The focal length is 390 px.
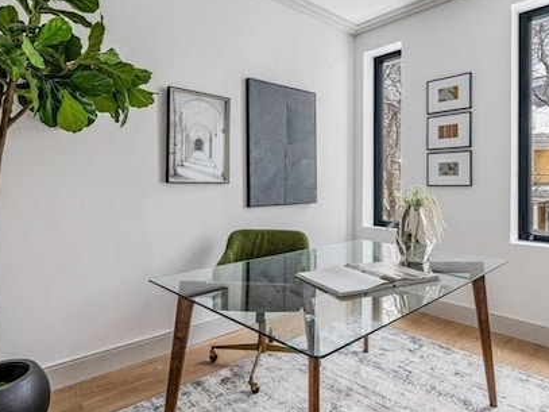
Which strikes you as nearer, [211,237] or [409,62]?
[211,237]

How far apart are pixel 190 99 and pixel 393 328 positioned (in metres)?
2.28

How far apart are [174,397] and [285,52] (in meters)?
2.66

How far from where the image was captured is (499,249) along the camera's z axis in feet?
9.47

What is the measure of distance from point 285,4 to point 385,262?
235cm

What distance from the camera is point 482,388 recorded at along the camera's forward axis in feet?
7.04

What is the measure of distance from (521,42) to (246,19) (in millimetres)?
2088

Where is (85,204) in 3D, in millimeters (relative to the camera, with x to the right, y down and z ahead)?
(-1078, -14, 2230)

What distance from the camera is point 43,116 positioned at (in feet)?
5.08

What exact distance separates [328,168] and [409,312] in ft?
8.08

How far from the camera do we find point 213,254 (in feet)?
9.24

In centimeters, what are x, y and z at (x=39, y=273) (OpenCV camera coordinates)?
(-125, 35, 211)

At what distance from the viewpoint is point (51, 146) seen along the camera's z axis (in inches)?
82.2

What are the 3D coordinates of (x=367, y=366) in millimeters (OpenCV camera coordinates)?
(566, 966, 2392)

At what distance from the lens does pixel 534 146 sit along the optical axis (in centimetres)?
281

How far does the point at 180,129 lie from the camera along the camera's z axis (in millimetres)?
2538

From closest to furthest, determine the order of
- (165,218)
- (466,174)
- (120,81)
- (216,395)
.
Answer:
(120,81) < (216,395) < (165,218) < (466,174)

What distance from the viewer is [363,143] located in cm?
385

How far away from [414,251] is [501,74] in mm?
1770

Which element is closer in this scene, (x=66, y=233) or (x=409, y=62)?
(x=66, y=233)

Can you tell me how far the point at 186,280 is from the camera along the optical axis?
5.61ft

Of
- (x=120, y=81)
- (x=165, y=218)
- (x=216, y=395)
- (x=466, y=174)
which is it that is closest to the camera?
(x=120, y=81)

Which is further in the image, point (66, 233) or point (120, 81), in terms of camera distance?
point (66, 233)
